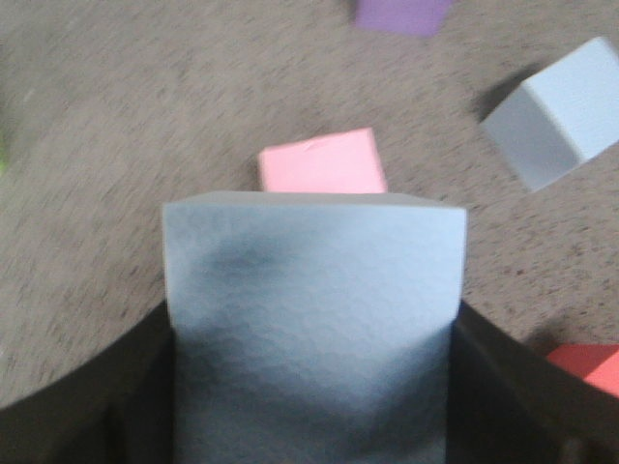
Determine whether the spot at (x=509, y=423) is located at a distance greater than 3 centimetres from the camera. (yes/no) yes
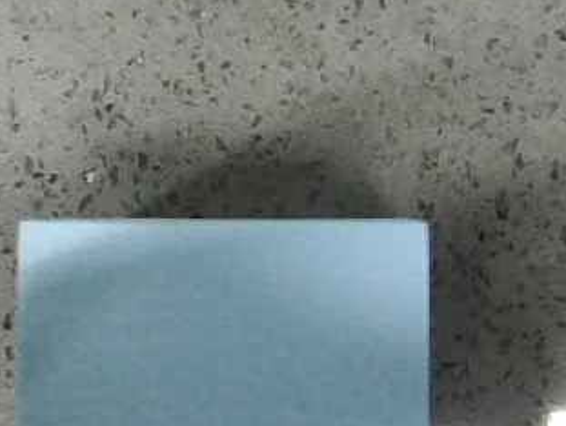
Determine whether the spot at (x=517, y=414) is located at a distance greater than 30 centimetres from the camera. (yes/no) no
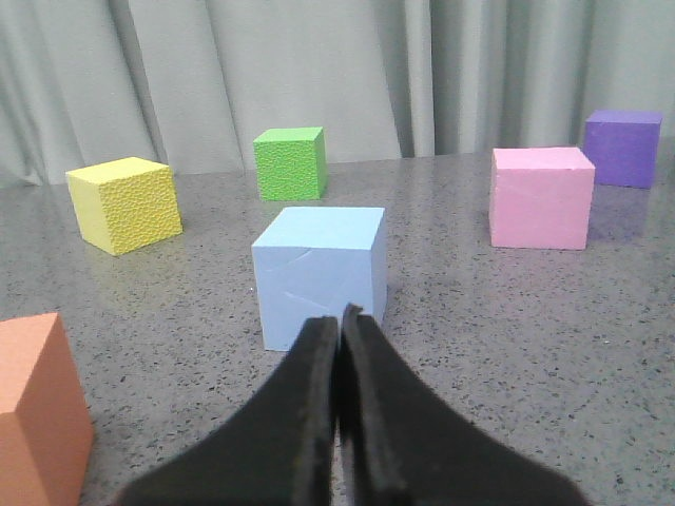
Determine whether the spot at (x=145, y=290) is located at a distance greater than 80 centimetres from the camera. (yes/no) no
